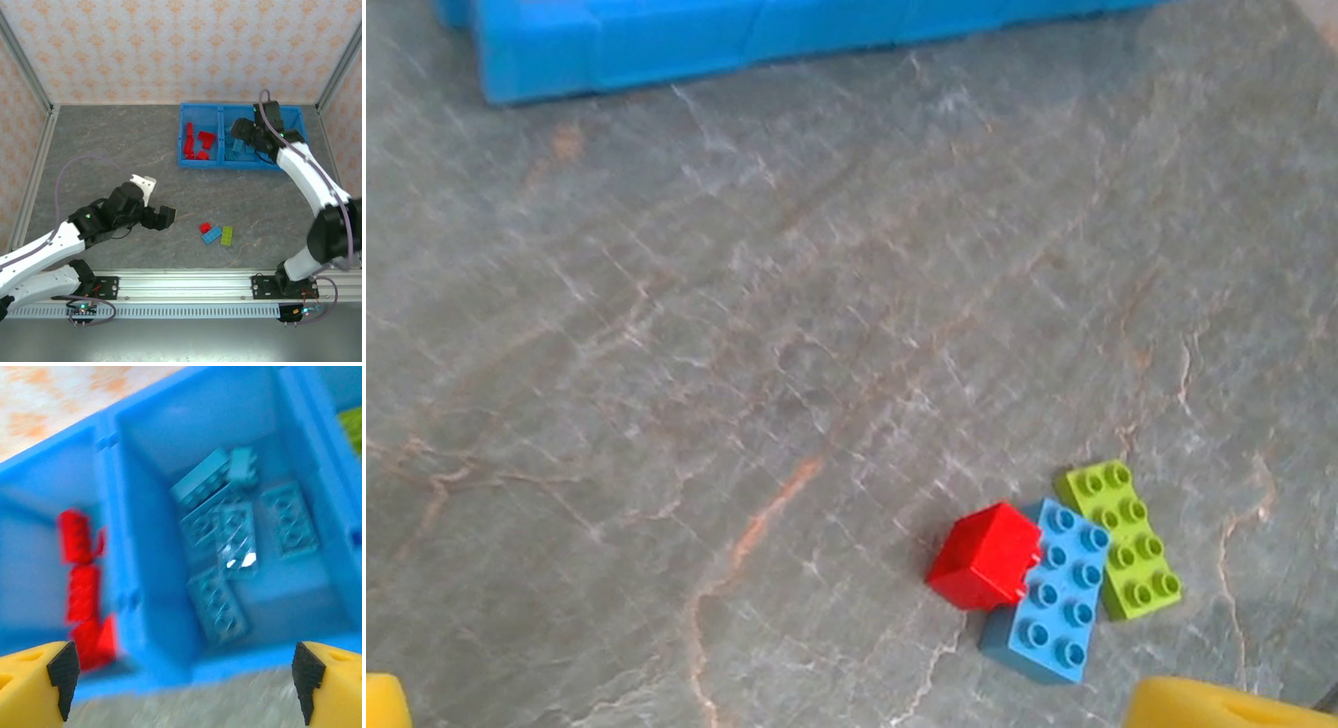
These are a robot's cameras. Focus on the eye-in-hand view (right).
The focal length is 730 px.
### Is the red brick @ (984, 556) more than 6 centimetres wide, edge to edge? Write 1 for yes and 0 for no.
0

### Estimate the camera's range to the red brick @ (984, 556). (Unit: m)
0.253 metres

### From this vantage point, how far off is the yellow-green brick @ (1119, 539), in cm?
30.0 centimetres

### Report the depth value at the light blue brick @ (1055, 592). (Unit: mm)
266 millimetres

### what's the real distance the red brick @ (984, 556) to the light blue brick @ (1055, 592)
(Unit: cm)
3.7 centimetres

